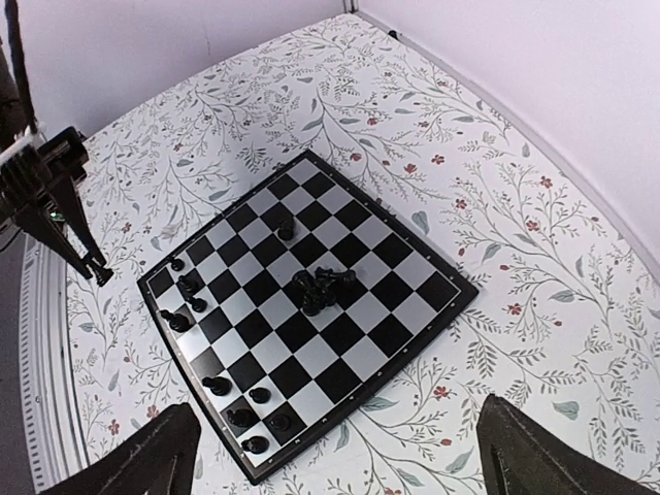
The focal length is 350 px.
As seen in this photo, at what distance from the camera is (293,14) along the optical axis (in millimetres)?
708

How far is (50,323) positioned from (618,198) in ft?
2.690

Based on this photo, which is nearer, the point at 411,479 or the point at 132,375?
the point at 411,479

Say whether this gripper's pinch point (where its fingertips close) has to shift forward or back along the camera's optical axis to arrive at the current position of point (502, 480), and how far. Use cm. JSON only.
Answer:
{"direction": "back", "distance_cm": 3.2}

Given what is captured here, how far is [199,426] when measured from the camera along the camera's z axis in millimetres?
82

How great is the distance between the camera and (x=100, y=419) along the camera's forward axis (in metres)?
0.326

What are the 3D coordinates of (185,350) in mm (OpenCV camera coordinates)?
(-155, 111, 340)

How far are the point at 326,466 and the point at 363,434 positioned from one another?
0.046 m

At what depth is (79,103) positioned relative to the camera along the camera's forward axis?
2.046ft

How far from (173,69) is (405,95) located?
53.8 cm

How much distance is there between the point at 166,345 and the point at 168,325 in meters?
0.024

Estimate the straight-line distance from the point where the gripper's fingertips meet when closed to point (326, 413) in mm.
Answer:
218

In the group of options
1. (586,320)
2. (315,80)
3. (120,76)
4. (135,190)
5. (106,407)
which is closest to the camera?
(586,320)

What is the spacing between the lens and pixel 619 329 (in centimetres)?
28.2

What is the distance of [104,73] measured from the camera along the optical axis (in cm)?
60.5

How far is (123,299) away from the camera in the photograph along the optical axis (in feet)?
1.330

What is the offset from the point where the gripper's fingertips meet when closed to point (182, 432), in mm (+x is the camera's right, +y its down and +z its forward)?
(-40, -4, -17)

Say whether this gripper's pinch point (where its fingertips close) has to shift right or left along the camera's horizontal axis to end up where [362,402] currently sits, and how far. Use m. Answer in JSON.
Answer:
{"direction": "right", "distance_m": 0.026}

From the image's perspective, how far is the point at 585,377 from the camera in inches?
10.58

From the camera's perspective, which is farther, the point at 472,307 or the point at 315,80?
the point at 315,80

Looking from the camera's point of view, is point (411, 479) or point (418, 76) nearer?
point (411, 479)

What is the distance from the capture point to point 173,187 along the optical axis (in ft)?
1.607

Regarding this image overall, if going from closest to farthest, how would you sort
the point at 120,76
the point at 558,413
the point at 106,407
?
the point at 558,413 → the point at 106,407 → the point at 120,76

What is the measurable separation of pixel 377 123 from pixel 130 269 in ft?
1.324

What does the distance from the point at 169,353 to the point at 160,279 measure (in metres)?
0.094

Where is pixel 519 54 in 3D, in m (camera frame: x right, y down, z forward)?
(0.262, -0.266, 0.394)

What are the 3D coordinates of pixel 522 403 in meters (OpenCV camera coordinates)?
(0.178, 0.148, 0.273)
